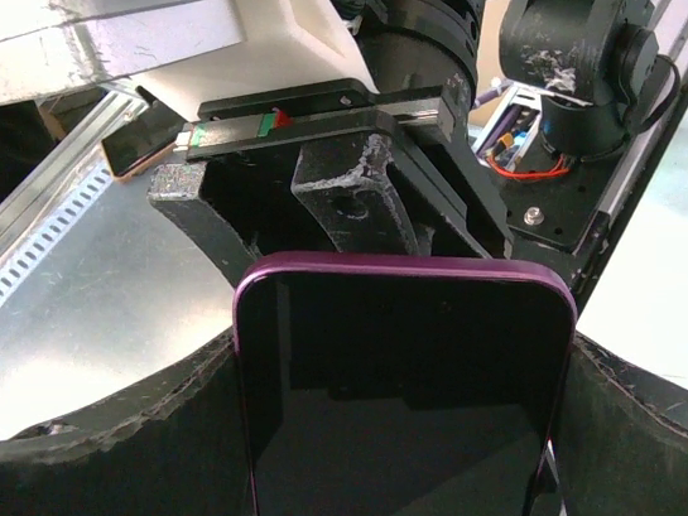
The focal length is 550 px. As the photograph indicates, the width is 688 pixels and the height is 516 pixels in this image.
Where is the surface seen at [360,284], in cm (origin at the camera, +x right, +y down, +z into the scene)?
(0.3, 0.5, 10.3)

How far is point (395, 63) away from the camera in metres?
0.151

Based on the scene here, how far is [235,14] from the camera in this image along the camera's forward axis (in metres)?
0.107

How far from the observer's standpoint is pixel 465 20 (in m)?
0.172

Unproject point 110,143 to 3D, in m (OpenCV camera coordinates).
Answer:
(-0.247, -0.123, 0.613)

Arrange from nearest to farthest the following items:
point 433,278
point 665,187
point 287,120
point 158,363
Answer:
point 433,278, point 287,120, point 665,187, point 158,363

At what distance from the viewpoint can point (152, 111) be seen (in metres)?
0.612

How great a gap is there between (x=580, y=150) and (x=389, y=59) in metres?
0.276

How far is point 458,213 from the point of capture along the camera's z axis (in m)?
0.143

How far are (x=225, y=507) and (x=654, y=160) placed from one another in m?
0.381

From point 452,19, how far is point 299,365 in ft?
0.384

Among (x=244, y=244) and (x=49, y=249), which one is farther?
(x=49, y=249)

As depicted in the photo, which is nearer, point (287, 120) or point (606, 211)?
point (287, 120)

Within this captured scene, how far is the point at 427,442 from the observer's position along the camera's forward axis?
116 mm

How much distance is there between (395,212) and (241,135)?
0.132 feet

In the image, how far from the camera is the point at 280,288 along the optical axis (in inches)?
4.16

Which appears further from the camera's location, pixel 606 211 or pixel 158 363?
pixel 158 363

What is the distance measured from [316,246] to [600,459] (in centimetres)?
8.6

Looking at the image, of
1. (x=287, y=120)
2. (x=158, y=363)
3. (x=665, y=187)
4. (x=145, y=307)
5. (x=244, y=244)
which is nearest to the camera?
(x=287, y=120)

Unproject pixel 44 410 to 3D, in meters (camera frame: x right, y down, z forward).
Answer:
(-0.242, 0.125, 0.471)

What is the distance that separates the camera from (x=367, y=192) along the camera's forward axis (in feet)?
0.368

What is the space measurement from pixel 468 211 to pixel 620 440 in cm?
8.4

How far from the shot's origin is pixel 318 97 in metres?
0.120
